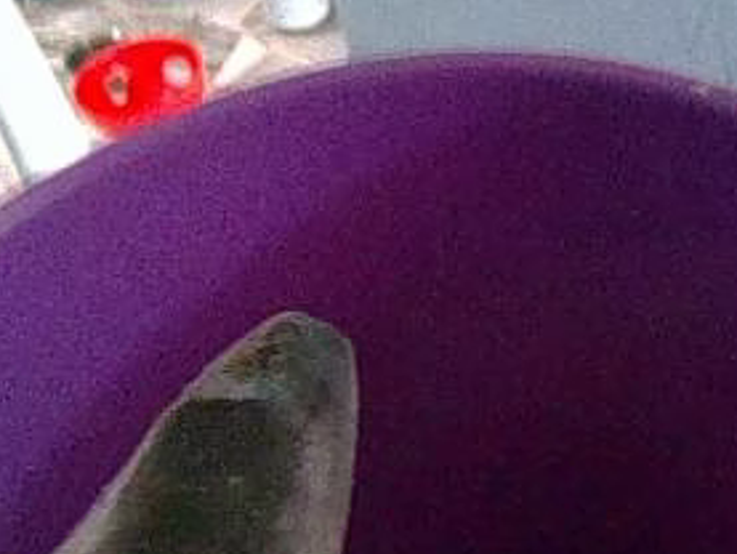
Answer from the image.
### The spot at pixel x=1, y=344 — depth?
The camera is 29.5 centimeters from the spot at pixel x=1, y=344.

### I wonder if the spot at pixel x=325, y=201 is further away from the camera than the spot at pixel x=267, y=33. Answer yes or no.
No.

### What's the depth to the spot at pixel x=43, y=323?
30.2 centimeters, roughly.

